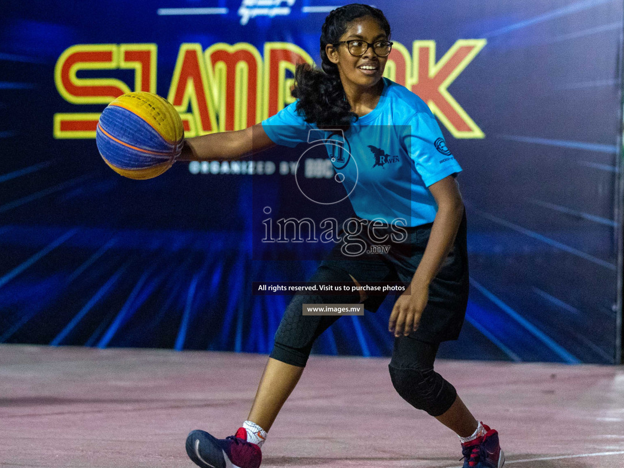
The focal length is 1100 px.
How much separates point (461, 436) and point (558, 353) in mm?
5042

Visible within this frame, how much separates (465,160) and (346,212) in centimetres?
116

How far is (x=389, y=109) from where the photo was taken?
185 inches

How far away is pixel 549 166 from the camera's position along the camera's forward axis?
31.7 feet

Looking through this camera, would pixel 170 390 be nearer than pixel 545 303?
Yes

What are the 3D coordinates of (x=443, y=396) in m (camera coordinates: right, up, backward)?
(0.57, -0.70, -4.77)

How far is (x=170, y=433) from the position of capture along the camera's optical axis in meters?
6.28

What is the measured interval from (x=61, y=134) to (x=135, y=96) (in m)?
5.80

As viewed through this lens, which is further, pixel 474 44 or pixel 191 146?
pixel 474 44

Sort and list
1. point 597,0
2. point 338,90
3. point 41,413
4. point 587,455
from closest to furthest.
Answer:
point 338,90 < point 587,455 < point 41,413 < point 597,0

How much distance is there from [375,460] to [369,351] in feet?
14.8

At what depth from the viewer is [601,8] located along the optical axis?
953 centimetres

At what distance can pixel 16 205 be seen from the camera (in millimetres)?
10729

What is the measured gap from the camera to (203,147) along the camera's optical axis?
4.94 m

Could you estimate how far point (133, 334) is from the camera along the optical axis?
10529 millimetres

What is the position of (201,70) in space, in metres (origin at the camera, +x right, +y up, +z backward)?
(-1.03, 1.51, -10.24)

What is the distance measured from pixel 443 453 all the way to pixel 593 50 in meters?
5.00

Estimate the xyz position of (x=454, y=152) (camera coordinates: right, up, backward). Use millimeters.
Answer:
(1273, 725, -9838)

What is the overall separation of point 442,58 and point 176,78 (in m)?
2.48

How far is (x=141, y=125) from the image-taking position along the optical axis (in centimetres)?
487

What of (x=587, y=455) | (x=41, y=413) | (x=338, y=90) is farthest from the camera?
(x=41, y=413)

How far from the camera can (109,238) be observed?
1048cm
